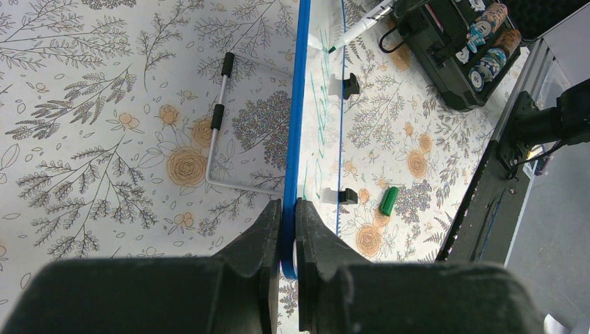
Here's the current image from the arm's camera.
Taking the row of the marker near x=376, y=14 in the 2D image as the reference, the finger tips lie below it.
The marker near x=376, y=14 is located 0.178 meters from the end effector's fingertips.
